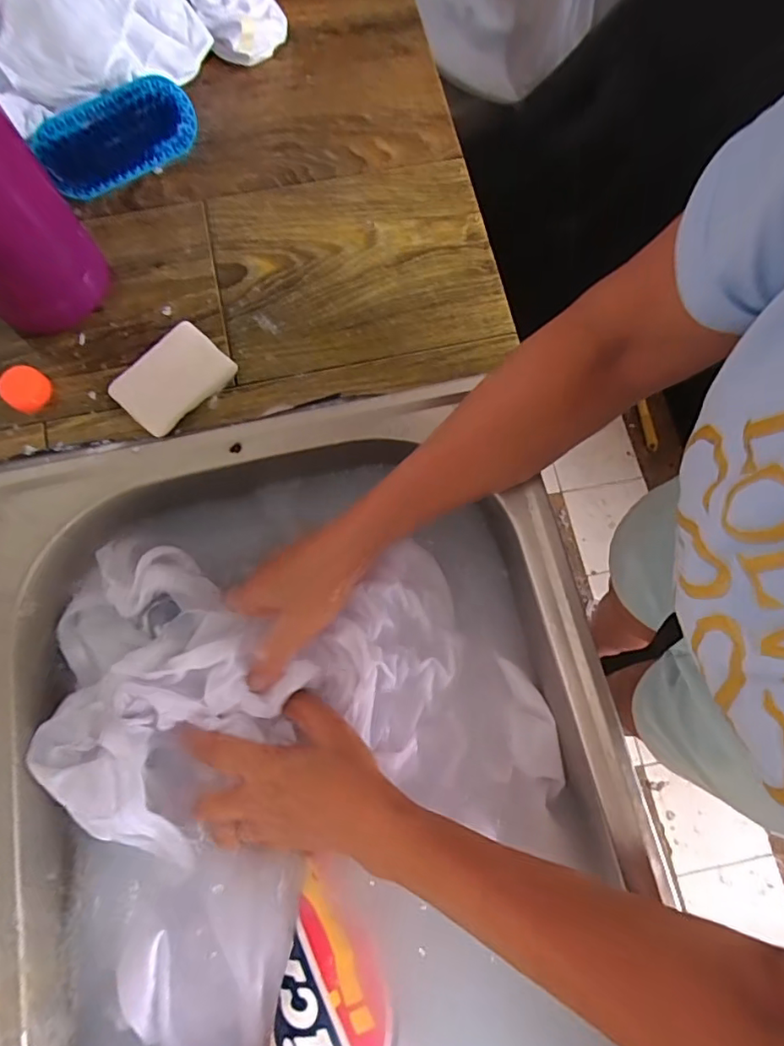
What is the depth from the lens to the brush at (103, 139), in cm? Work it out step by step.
Edge pixels: (44, 169), (191, 101)
True span parallel to the image plane ≈ 13.2 cm
Apparent span = √((191 − 44)² + (169 − 101)²) = 162 px
Focal length ≈ 540 px
Distance = focal length × true span ÷ apparent span = 540 × 13.2 ÷ 162 = 44.0 cm
